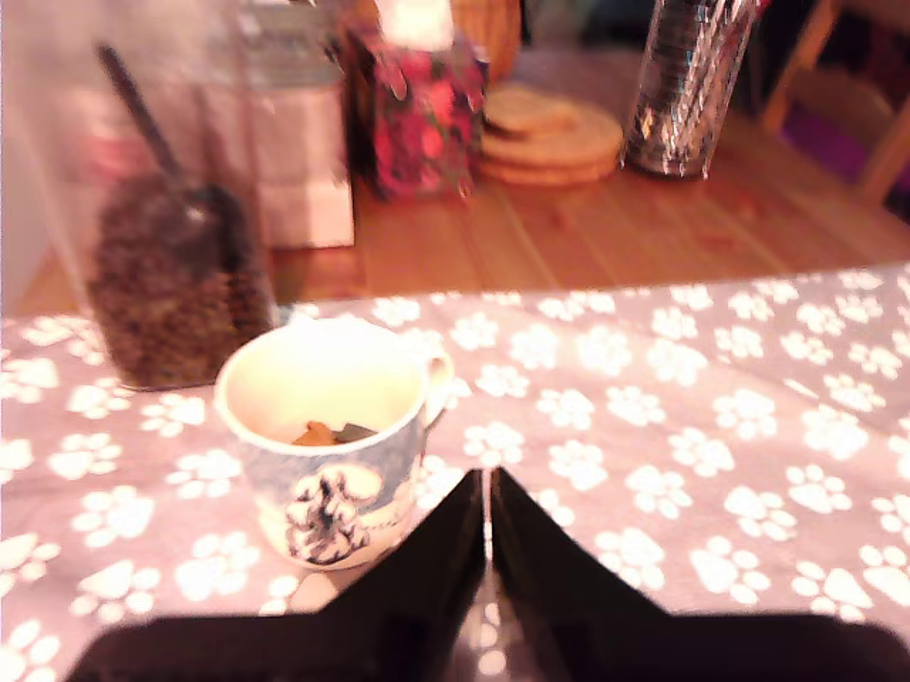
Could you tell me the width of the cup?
3.3 in

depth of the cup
9.7 in

